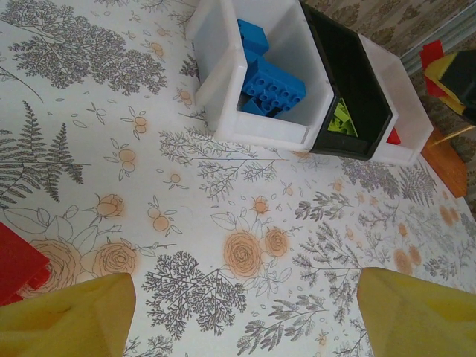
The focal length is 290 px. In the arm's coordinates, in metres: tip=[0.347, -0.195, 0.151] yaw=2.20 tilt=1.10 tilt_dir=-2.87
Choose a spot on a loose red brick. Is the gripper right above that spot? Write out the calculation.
Loose red brick: pixel (15, 263)
Spot straight below the gripper: (133, 318)
Offset right in the image ≈ -0.070 m
Offset up in the image ≈ 0.019 m
Image right, in the arm's axes = (cos(yaw), sin(yaw)) = (cos(2.20), sin(2.20)) = (-0.589, 0.808)
Image up, in the arm's axes = (-sin(yaw), cos(yaw)) = (-0.808, -0.589)
Move = offset right · image right + offset up · image up = -0.070 · (-0.589, 0.808) + 0.019 · (-0.808, -0.589) = (0.026, -0.068) m
New position = tip + move = (0.347, -0.195) + (0.026, -0.068) = (0.373, -0.263) m
Distance to move = √(0.026² + (-0.068)²) = 0.073 m
Lined up (within 0.02 m)? 0.073 ≥ 0.02, so no
